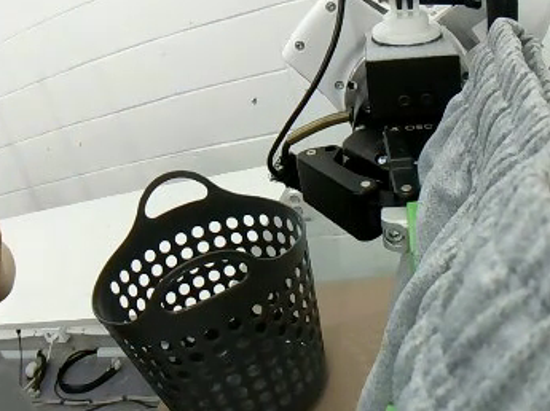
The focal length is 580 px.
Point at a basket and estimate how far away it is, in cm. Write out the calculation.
Position in the image: (225, 359)
Edges: (102, 324), (313, 290)
Apparent span = √((313 − 102)² + (324 − 290)²) = 214 px
Real span ≈ 20.4 cm
Distance = focal length × real span ÷ apparent span = 580 × 20.4 ÷ 214 = 55.3 cm
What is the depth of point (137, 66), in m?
1.739
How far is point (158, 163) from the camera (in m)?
1.893
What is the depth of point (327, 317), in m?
0.774
